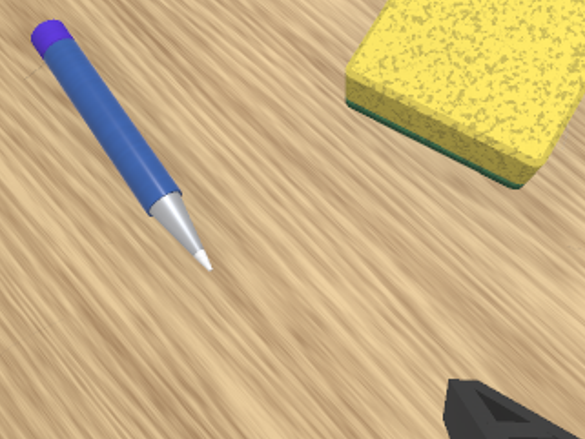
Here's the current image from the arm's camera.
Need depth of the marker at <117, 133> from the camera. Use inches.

about 9.7 in

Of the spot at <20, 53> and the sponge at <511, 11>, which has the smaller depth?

the sponge at <511, 11>

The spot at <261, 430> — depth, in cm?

about 23.3 cm

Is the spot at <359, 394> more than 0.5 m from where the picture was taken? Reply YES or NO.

NO

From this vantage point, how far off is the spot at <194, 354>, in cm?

about 24.1 cm

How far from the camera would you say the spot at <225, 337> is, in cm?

about 24.1 cm

